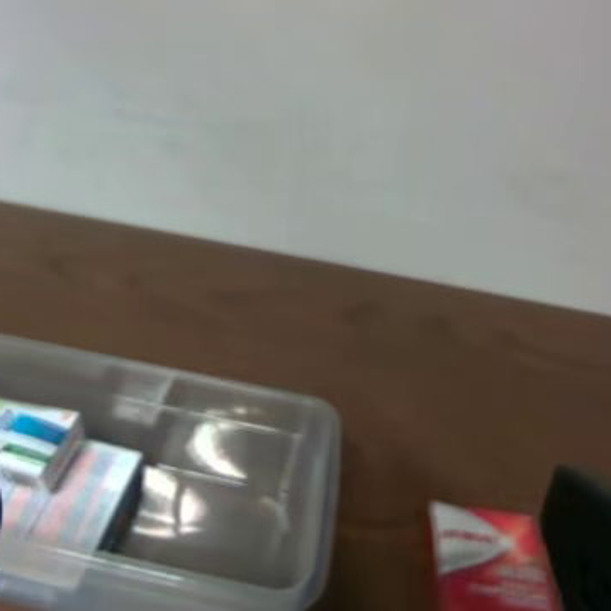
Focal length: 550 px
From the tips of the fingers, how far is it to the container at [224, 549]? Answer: 306 millimeters
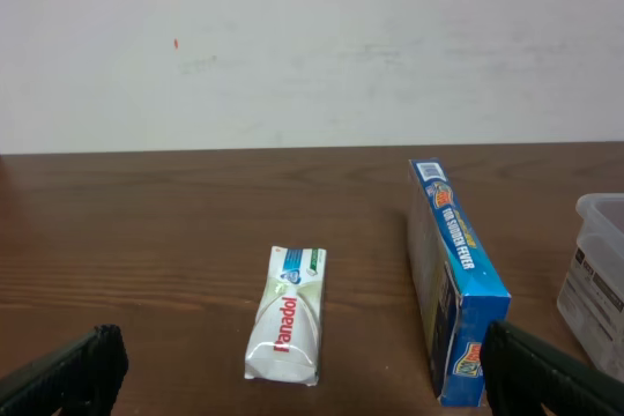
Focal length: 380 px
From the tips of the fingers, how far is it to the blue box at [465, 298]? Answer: 133 millimeters
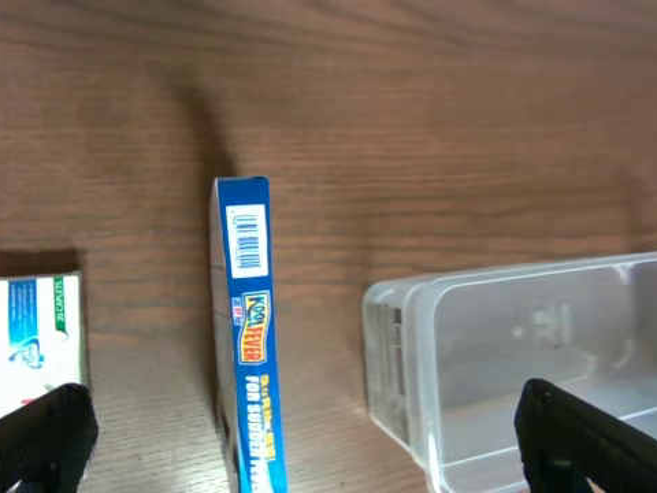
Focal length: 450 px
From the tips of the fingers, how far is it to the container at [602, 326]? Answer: 442 millimeters
